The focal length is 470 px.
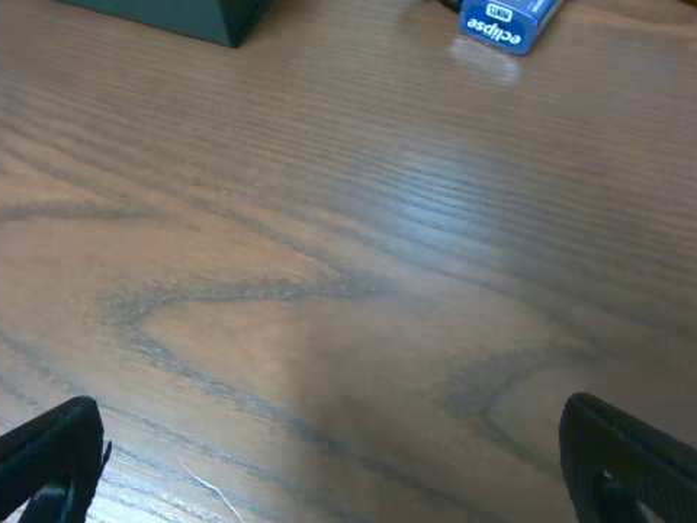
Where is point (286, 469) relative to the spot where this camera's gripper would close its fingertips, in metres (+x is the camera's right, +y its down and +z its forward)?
(-0.016, 0.039, 0.069)

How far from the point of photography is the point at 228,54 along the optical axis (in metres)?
0.249

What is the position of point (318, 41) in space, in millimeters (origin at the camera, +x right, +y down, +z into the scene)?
(-16, -119, 253)

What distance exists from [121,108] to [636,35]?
27.2 cm

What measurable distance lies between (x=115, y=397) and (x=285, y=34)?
0.201 metres

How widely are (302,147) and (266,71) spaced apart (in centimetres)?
5.4

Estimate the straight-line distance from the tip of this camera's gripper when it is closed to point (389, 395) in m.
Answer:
0.084

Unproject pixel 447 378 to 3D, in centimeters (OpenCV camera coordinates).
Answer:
(3.7, 4.4, 17.8)

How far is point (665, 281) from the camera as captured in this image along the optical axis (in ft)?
0.639

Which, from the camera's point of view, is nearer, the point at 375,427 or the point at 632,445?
the point at 632,445

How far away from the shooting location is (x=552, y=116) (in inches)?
9.08

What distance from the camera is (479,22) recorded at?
0.244 meters

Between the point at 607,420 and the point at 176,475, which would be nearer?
the point at 607,420

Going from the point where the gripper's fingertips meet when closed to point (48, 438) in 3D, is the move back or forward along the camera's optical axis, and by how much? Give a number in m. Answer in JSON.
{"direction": "back", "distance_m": 0.019}

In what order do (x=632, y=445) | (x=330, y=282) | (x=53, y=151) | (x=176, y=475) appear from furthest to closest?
(x=53, y=151) > (x=330, y=282) > (x=176, y=475) > (x=632, y=445)

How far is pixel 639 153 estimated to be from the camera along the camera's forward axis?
0.221 m

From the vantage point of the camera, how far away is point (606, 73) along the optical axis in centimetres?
24.2

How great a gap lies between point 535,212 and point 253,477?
0.511 ft

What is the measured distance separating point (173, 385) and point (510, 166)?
172 mm

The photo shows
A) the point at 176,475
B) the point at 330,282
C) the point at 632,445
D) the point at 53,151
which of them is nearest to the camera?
the point at 632,445

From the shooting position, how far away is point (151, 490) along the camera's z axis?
16.1 cm

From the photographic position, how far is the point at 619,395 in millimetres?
176

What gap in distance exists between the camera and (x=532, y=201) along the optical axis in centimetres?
21.0

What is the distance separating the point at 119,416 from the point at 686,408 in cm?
20.6

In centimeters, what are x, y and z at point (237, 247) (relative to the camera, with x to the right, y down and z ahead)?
(-4.8, -0.6, 20.0)

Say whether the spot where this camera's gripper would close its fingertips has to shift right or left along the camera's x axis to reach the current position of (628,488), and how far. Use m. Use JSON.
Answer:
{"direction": "right", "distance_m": 0.050}

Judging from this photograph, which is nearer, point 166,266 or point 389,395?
point 389,395
